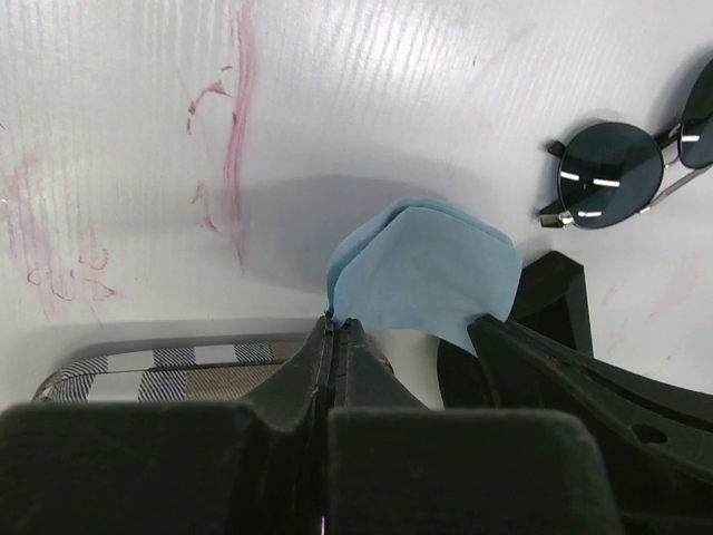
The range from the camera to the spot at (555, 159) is 0.226m.
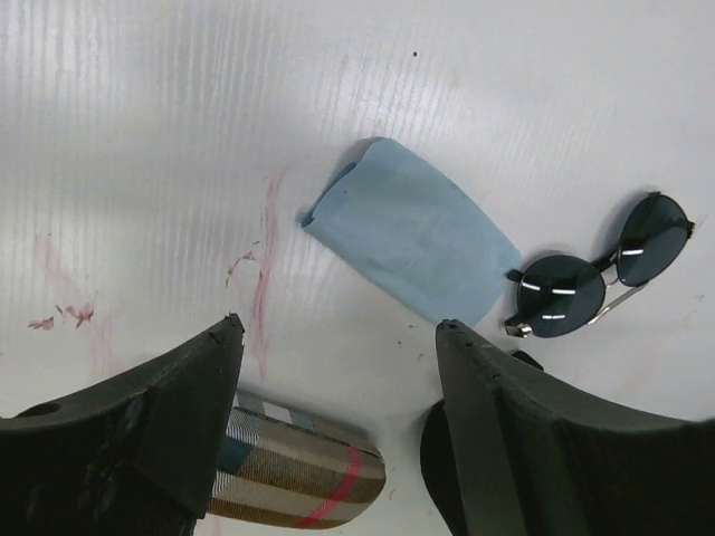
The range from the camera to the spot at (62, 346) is 0.197m.
